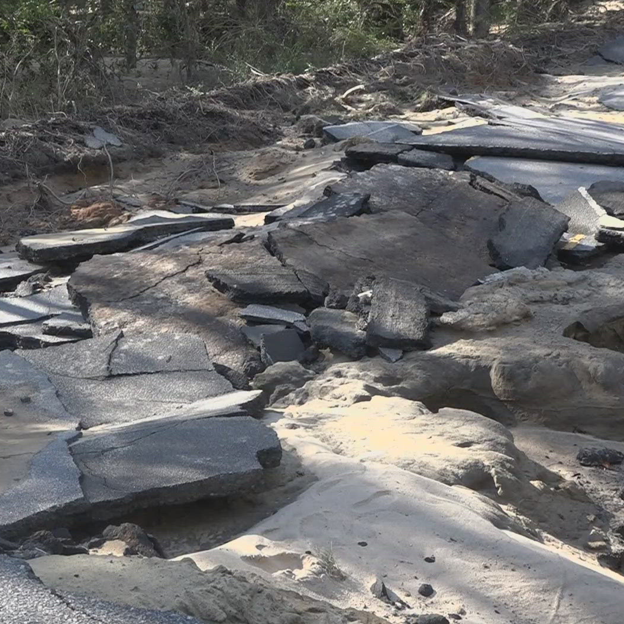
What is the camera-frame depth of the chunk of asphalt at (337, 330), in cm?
540.2
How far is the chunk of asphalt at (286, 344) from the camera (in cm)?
534.0
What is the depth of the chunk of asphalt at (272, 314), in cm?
559.0
